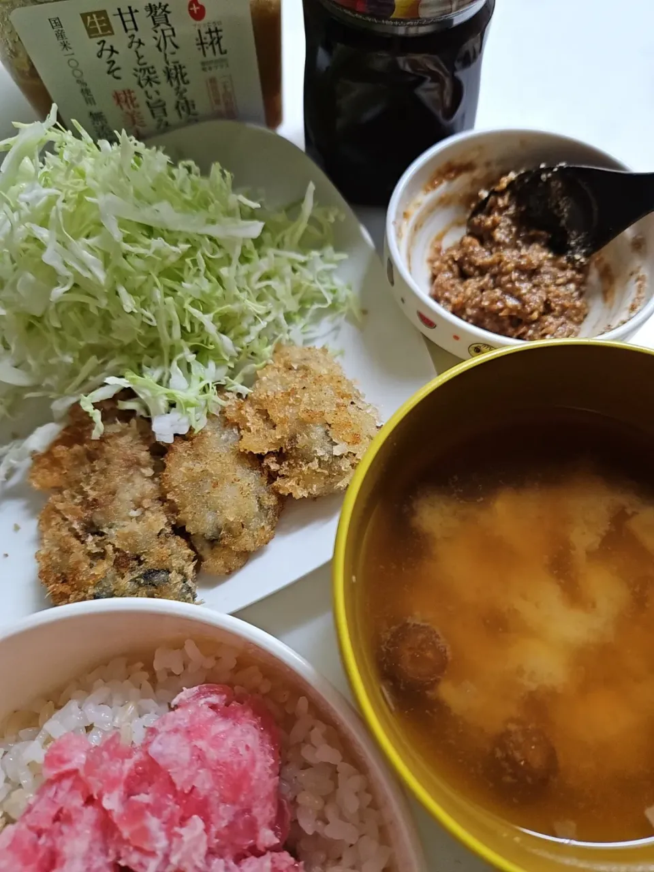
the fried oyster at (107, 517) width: 38 mm.
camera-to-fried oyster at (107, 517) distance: 346 mm.
